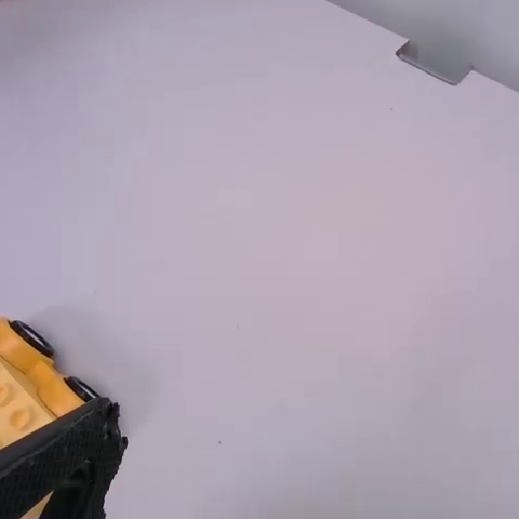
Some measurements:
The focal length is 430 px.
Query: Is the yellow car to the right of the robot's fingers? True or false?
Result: False
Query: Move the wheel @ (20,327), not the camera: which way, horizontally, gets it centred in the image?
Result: right
